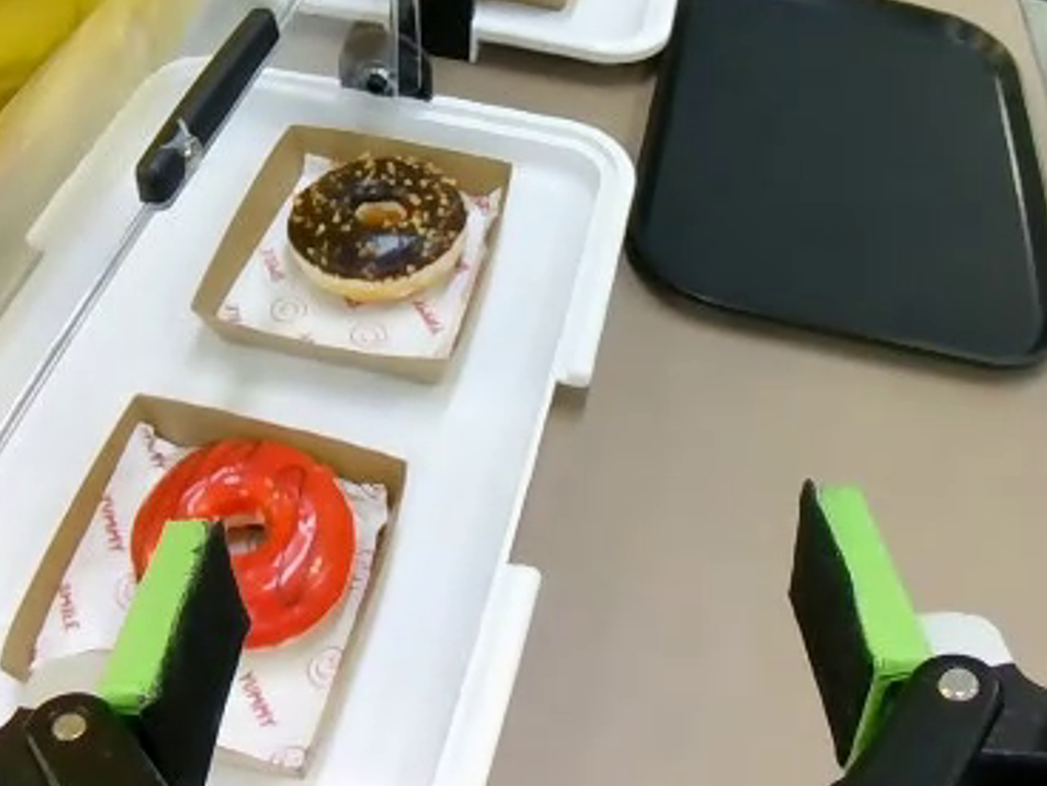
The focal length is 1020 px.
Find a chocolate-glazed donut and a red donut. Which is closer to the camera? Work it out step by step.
Chocolate-glazed donut: pixel (382, 223), depth ≈ 53.0 cm
Red donut: pixel (260, 485), depth ≈ 40.5 cm
Compare the depths: 40.5 < 53.0
Closer to the camera: red donut
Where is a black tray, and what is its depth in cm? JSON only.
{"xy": [837, 172], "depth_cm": 61.0}
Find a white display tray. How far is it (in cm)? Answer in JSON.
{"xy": [621, 15], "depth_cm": 70.4}
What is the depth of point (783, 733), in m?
0.380
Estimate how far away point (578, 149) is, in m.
0.582
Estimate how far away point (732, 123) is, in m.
0.637
